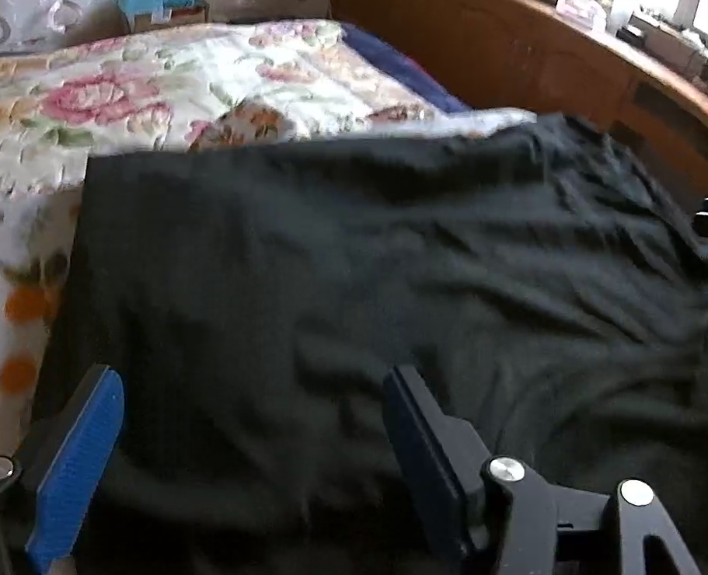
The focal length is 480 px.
[request] Work out which of the spot at (244,182) and the spot at (580,389) is closer to the camera.
[reply] the spot at (580,389)
[request] what is distance between the spot at (367,286) and the spot at (388,12)
[reply] 183.5 cm
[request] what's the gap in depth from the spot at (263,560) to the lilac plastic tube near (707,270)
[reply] not found
[request] Point to a black garment, then give the depth in centimeters.
[reply] (381,294), 24.7 cm
